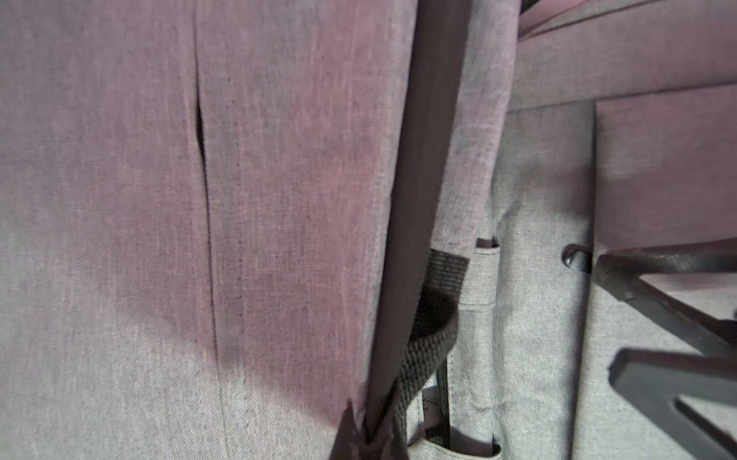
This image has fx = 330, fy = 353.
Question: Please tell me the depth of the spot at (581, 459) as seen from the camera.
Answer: 7.9 inches

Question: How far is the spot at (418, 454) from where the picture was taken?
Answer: 9.3 inches

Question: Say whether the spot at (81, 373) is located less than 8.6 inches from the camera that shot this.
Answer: yes

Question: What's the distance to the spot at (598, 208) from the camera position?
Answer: 6.6 inches

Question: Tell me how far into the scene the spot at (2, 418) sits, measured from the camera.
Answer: 4.8 inches

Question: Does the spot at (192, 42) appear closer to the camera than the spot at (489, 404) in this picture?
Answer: yes

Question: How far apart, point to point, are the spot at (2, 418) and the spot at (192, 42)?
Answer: 5.8 inches

